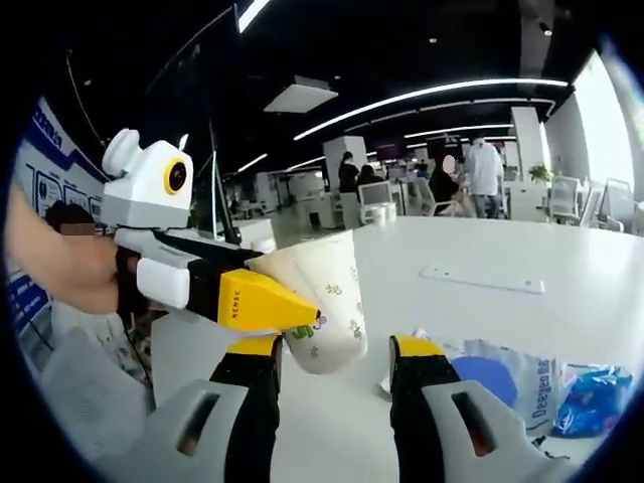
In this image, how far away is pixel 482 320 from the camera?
0.852ft

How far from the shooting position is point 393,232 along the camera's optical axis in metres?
0.819

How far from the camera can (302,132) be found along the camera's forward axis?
15.196 feet

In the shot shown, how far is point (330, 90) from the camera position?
264.7 cm

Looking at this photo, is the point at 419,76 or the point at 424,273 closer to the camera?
the point at 424,273

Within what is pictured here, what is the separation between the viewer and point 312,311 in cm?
9.4

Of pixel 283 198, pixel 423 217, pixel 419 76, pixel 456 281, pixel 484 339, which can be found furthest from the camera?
pixel 283 198

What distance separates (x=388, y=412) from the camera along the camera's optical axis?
0.169 m

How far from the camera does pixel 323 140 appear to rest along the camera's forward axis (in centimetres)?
540.2

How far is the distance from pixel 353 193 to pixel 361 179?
33.9 centimetres

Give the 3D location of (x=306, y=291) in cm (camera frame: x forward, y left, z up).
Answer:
(10.2, 1.3, -2.3)

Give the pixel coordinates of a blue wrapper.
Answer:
(594, 391)

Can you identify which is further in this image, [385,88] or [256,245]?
[385,88]

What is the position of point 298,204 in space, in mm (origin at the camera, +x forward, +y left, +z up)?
(5195, 857, 987)

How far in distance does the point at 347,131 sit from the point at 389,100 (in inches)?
82.33

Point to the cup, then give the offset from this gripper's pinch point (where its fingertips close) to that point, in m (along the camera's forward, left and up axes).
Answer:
[327,302], offset (-0.024, 0.014, 0.026)

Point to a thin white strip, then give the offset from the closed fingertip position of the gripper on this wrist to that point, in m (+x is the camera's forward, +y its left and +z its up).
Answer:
(484, 279), offset (0.238, -0.313, -0.019)

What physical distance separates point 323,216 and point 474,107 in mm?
4599

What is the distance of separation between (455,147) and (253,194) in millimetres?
4609

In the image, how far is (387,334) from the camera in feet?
0.974
